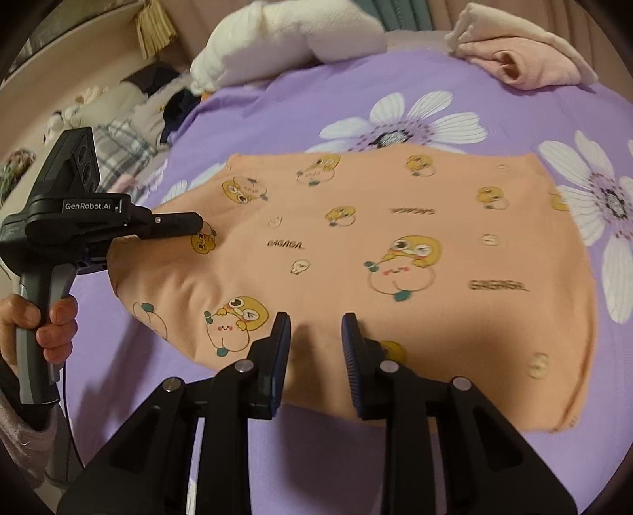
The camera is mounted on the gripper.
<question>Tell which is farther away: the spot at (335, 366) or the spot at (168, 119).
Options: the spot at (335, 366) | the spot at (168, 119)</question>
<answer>the spot at (168, 119)</answer>
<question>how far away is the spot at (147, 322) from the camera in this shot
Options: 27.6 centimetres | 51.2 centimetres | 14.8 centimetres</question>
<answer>14.8 centimetres</answer>
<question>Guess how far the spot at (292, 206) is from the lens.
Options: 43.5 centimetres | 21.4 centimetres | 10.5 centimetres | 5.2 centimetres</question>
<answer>21.4 centimetres</answer>
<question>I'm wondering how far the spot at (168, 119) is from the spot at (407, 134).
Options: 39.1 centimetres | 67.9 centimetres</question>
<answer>67.9 centimetres</answer>
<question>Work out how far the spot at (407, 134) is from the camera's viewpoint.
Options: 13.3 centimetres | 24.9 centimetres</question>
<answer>24.9 centimetres</answer>
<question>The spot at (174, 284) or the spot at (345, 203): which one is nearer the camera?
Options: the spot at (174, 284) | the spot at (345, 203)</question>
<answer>the spot at (174, 284)</answer>
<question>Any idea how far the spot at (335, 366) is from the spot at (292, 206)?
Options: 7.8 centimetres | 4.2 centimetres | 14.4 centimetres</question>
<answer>14.4 centimetres</answer>
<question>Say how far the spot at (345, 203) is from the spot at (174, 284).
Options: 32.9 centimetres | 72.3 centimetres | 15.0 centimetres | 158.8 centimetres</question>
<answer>15.0 centimetres</answer>
